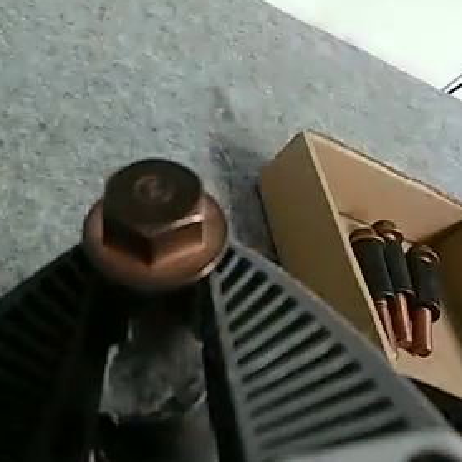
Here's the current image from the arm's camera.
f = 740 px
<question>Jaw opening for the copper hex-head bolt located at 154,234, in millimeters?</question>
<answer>21 mm.</answer>
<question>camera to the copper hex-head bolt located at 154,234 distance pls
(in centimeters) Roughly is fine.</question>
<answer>11 cm.</answer>
